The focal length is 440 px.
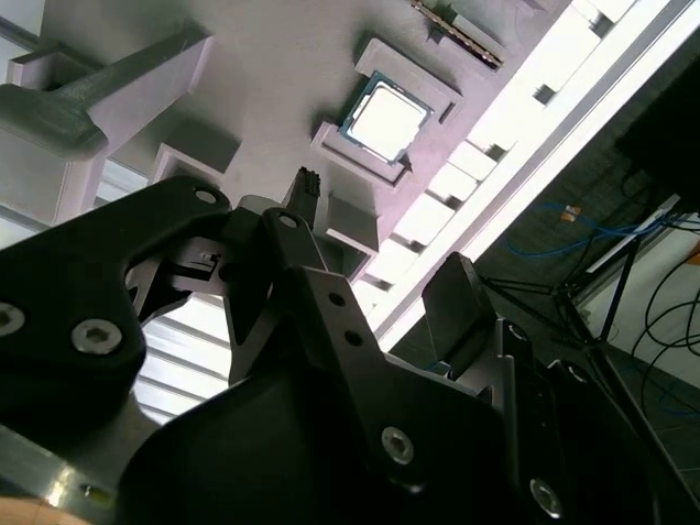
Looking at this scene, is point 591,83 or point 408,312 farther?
point 408,312

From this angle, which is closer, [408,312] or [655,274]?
[408,312]

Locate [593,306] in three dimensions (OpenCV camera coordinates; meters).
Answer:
(0.719, 0.130, 1.281)

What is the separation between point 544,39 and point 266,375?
0.23 metres

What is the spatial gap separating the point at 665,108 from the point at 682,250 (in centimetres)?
38.3

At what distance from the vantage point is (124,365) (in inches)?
2.48

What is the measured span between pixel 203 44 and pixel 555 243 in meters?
1.32

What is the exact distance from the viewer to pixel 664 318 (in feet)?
4.34

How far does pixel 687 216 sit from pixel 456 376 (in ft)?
4.25

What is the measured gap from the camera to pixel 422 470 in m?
0.07

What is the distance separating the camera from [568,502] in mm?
70

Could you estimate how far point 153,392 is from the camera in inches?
15.60

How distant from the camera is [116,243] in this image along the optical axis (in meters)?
0.08

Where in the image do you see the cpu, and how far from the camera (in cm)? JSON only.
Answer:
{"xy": [384, 118], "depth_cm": 22.8}

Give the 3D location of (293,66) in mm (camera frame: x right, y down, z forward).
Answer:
(-30, -102, 226)

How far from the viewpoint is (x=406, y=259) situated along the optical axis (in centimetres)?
30.8

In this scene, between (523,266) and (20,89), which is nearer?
(20,89)

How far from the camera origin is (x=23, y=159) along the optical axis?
0.11 m
